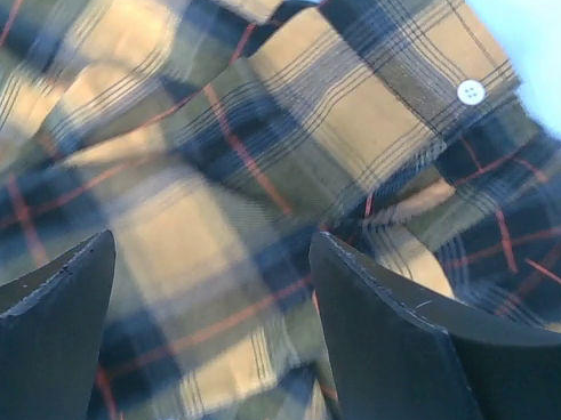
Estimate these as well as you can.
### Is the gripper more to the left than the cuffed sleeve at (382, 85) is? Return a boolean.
true

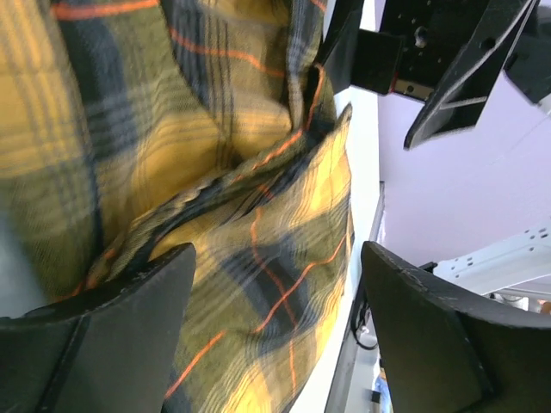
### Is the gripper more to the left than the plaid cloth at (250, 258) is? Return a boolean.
false

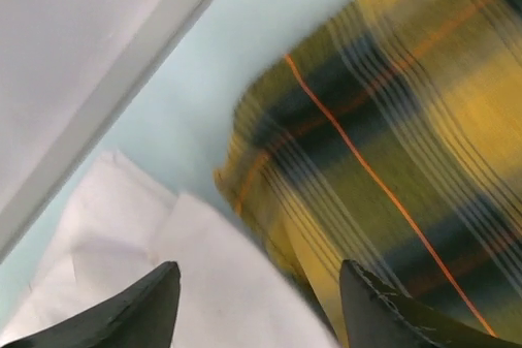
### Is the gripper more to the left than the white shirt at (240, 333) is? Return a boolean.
false

